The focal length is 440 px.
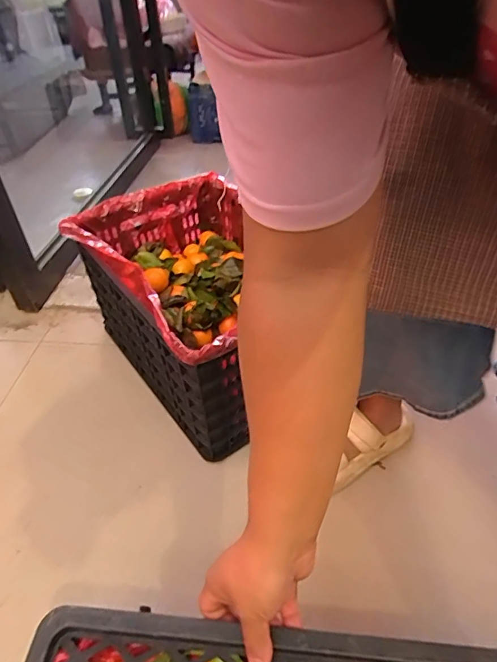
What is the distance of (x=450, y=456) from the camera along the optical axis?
0.77 meters

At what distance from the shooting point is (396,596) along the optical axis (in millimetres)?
636

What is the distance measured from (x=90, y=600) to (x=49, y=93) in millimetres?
2403

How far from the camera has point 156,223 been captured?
947mm

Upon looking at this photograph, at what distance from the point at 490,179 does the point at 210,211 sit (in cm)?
66.2

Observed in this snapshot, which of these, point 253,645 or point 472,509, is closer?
point 253,645

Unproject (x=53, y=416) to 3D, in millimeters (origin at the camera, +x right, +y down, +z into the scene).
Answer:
(-383, 167, 872)

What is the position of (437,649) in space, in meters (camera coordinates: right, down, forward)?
(0.151, 0.255, 0.355)

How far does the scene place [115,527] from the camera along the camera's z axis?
0.70m

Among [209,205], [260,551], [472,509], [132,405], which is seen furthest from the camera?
[209,205]

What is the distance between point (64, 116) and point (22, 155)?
33.2 centimetres

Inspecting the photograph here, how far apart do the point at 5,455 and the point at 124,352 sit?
0.29 m

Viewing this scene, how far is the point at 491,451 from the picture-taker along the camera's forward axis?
0.76 m

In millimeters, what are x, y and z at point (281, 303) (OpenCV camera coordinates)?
(21, -18, 289)

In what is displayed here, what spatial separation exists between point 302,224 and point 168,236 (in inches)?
30.26

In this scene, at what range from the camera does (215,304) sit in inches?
32.62

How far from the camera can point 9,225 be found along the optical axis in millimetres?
938

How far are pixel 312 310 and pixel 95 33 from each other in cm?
220.5

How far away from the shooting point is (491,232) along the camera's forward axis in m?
0.45

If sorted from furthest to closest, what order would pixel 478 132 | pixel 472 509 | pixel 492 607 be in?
pixel 472 509 > pixel 492 607 > pixel 478 132

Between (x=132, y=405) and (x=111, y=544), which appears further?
(x=132, y=405)

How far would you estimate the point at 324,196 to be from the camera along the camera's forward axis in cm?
24.4

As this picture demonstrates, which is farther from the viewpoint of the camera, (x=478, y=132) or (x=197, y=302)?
(x=197, y=302)
